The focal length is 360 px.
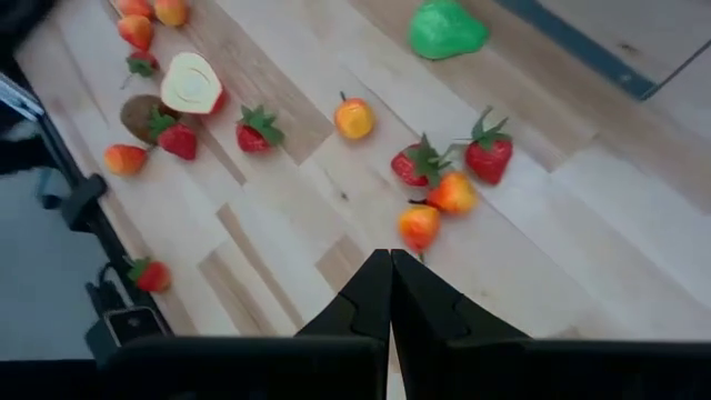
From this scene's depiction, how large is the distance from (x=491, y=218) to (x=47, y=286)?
1.440 ft

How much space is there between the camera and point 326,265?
0.960ft

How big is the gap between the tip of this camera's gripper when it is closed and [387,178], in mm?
186

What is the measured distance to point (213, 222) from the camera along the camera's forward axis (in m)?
0.330

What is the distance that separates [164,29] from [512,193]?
393 millimetres

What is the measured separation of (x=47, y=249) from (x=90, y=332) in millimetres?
165

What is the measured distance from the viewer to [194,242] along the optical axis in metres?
0.332

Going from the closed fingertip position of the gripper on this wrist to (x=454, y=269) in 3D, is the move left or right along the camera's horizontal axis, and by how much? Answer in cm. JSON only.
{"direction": "right", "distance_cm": 6.1}

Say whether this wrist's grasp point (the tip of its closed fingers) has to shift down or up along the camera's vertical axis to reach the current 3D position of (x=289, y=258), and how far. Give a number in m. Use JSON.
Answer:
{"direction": "down", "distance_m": 0.030}

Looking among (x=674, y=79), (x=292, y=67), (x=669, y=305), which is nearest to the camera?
(x=669, y=305)

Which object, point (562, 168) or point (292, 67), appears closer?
point (562, 168)

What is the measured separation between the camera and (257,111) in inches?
12.02

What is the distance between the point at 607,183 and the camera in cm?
24.6

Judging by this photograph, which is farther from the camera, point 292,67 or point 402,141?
point 292,67

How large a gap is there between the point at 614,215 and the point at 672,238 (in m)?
0.034

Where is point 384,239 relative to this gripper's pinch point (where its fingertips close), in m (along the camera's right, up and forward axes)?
(0.012, -0.012, 0.174)

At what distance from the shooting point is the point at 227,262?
1.046ft

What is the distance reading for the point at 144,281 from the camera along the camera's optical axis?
1.046ft

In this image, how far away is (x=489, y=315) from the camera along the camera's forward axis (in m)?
0.066

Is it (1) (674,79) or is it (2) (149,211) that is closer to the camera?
(1) (674,79)

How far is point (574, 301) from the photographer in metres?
0.239

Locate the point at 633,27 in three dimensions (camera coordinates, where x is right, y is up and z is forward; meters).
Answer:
(0.200, 0.125, 0.258)

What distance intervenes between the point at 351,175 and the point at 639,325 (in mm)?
221

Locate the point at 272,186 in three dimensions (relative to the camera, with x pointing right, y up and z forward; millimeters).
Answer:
(-74, 13, 319)

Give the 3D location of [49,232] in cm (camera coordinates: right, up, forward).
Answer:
(-33.0, -3.4, 38.4)

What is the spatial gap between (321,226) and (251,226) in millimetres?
66

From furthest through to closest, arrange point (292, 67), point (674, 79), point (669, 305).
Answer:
1. point (292, 67)
2. point (674, 79)
3. point (669, 305)
